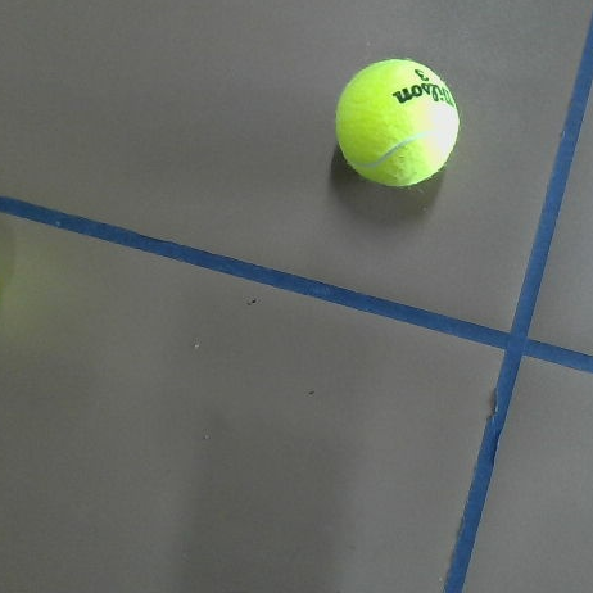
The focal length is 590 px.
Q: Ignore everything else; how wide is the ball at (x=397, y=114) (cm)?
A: approx. 6.6 cm
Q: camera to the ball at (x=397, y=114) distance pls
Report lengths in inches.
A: approx. 11.9 in
